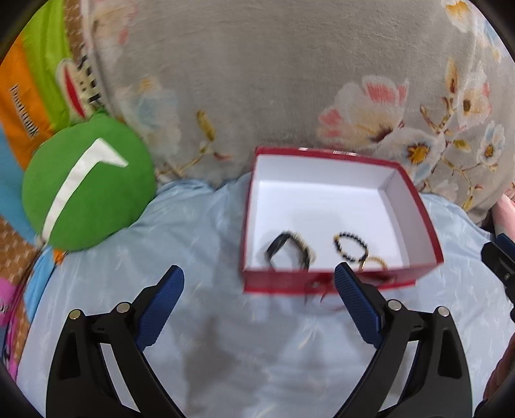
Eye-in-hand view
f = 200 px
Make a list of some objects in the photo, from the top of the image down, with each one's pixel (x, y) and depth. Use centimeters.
red and white box: [318, 195]; 40.6 cm
black bead bracelet: [337, 238]; 33.9 cm

